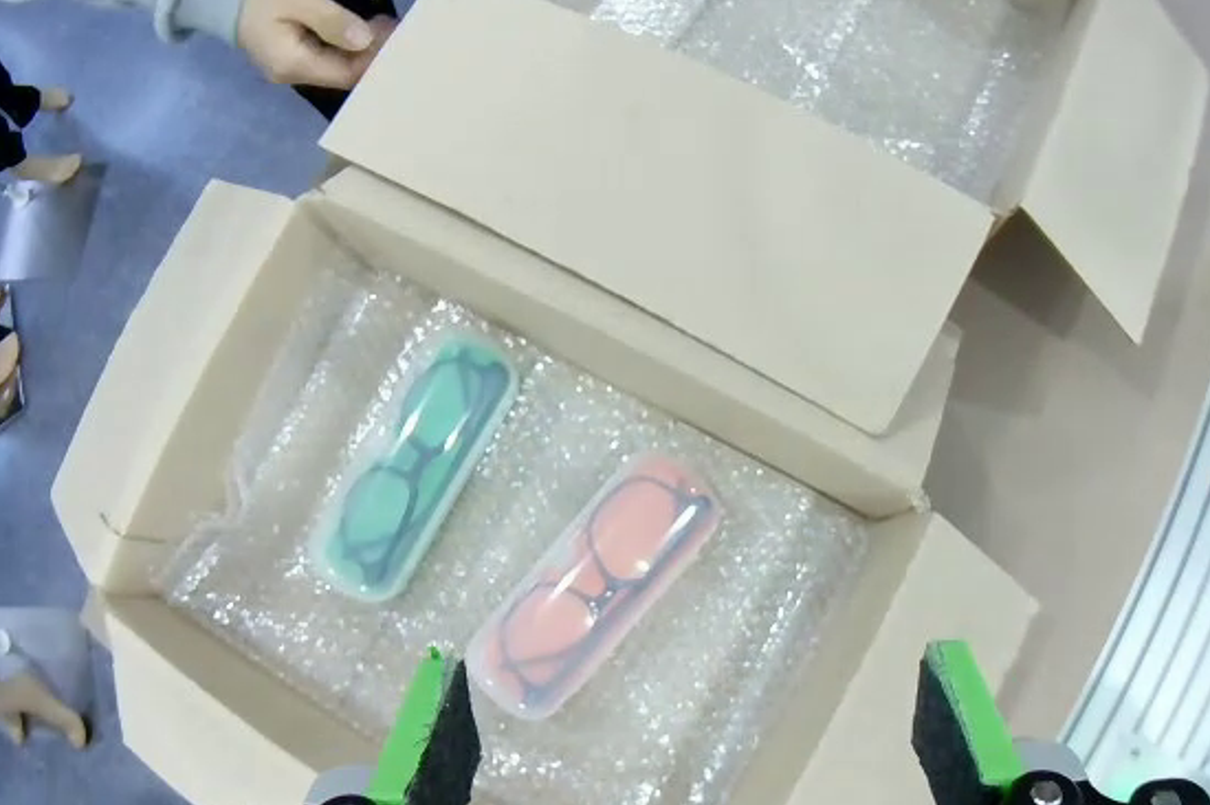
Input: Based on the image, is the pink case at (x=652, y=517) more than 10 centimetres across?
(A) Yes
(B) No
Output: B
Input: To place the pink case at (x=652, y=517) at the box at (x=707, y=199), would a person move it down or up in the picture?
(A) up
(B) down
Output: A
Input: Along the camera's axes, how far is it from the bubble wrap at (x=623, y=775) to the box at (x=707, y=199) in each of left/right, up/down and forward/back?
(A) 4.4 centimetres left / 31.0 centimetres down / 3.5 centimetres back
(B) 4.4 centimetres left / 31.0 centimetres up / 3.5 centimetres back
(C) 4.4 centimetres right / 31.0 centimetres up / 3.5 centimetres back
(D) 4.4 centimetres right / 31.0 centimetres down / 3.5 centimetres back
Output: C
